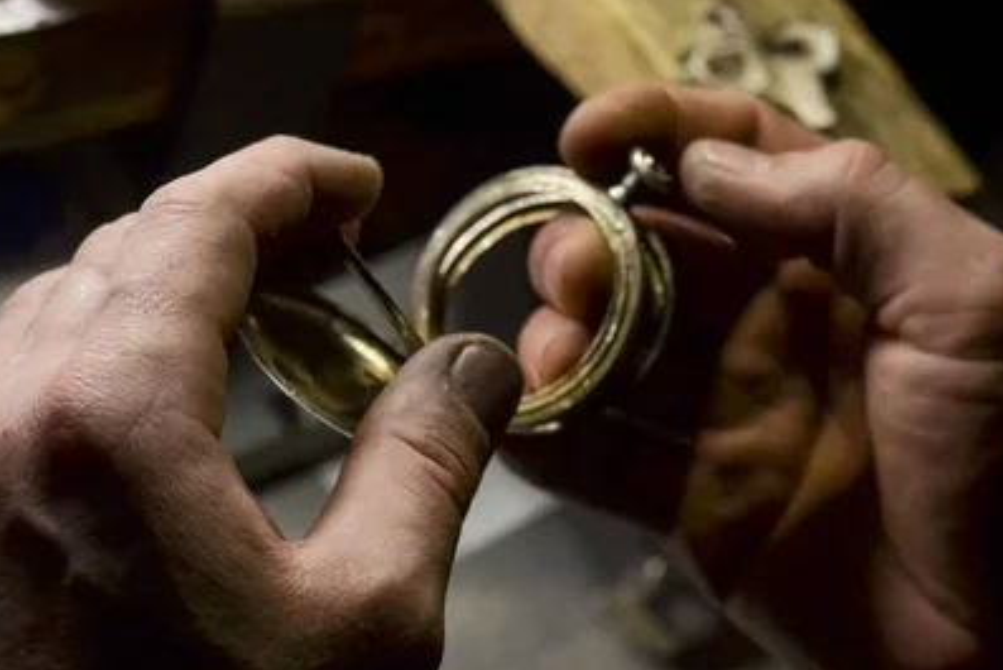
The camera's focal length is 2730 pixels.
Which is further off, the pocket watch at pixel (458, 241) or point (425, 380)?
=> The pocket watch at pixel (458, 241).
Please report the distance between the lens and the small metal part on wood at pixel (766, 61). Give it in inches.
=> About 24.9 inches.
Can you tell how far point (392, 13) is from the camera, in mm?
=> About 688 millimetres.
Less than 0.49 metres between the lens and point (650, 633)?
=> Nope.
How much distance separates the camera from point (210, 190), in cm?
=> About 45.1 centimetres.
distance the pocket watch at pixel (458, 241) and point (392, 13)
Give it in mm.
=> About 160 millimetres.
